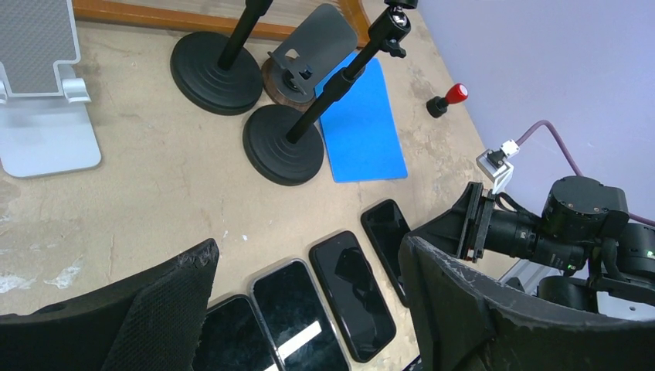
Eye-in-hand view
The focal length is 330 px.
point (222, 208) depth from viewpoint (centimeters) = 36.2
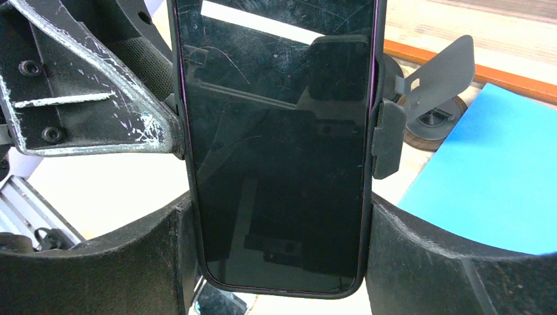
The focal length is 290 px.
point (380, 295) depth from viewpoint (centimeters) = 10.6
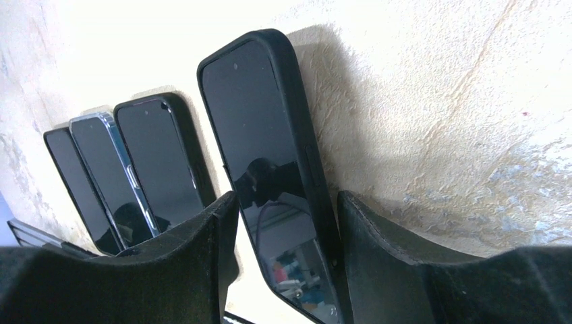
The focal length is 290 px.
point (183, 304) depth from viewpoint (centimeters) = 7.3
